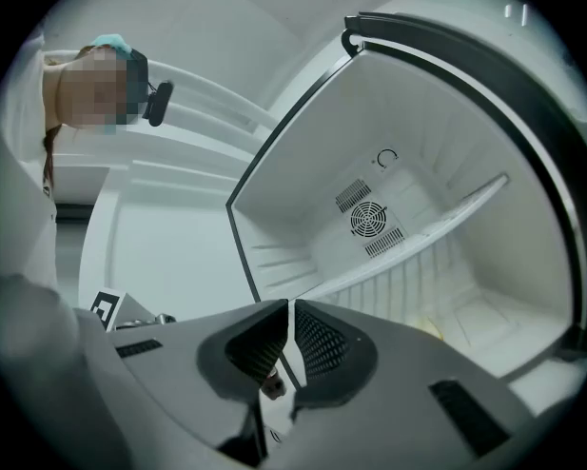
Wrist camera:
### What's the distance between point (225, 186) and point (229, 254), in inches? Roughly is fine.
21 inches

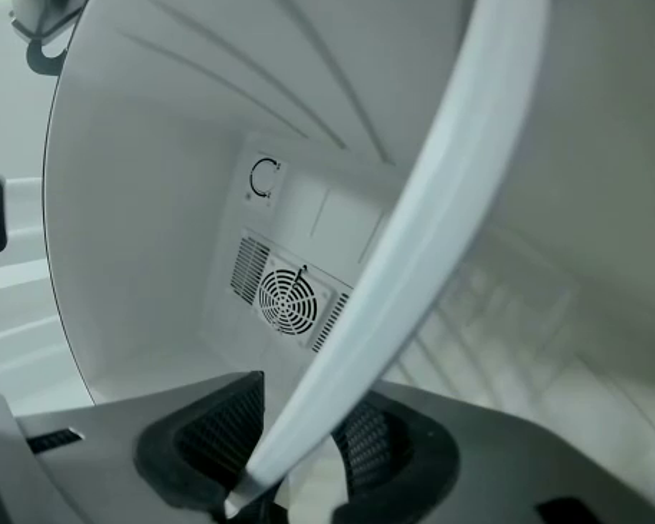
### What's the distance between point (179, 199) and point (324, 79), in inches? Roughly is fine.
8 inches

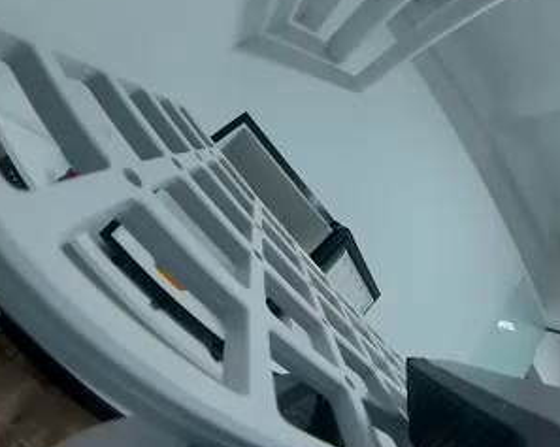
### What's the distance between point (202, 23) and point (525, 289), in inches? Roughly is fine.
110 inches

